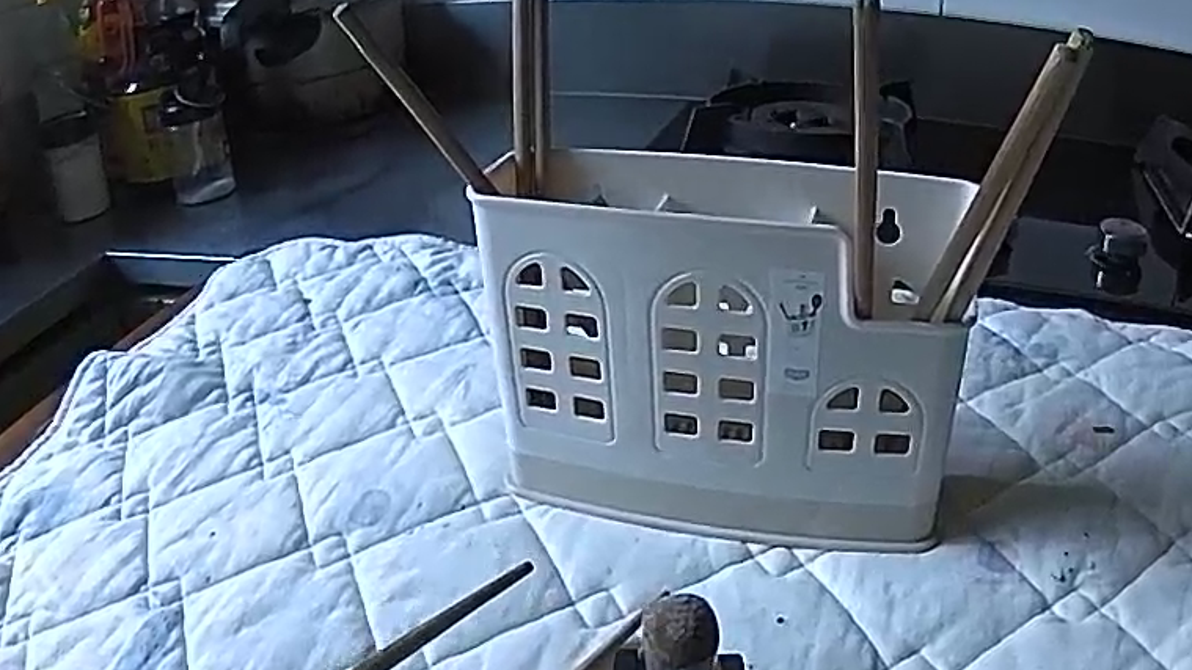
Operator: Which way could the white slotted utensil caddy at (687, 360) slide in the image and risk hitting the gas stove at (1177, 225), right or left?
Robot: Right.
Operator: If you crop this photo from the top edge downward, is the long tan chopstick at (1020, 154) the last of the two to be cut away, compared with the white slotted utensil caddy at (687, 360)?
Robot: No.
Operator: In a frame centered on the white slotted utensil caddy at (687, 360) with image x pointing right, is the x coordinate of the long tan chopstick at (1020, 154) negative or positive?
Robot: Positive.
Operator: If this image were a map with north pointing up, which of the white slotted utensil caddy at (687, 360) or the gas stove at (1177, 225) would lie further north?
Robot: The gas stove.
Operator: Adding atmospheric haze in post, where far objects fade toward gray, which of the white slotted utensil caddy at (687, 360) or the gas stove at (1177, 225) would keep more of its original color?
Robot: The white slotted utensil caddy.
Operator: To get the white slotted utensil caddy at (687, 360) sharp after focusing on the gas stove at (1177, 225), would the focus have to move closer in?
Robot: Yes.
